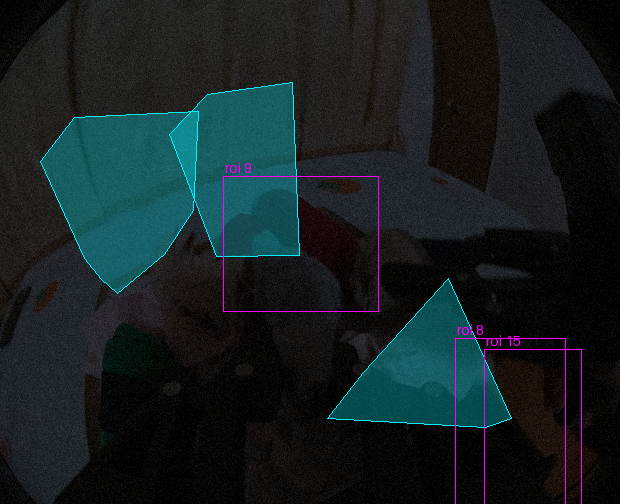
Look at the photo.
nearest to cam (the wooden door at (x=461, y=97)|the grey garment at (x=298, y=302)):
The grey garment.
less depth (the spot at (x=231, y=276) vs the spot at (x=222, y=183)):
The spot at (x=231, y=276).
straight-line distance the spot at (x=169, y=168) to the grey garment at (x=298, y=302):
20 inches.
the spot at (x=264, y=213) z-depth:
9 inches.
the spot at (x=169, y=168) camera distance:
17 inches.
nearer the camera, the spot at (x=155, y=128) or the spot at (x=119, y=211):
The spot at (x=155, y=128).
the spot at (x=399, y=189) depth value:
17 inches.
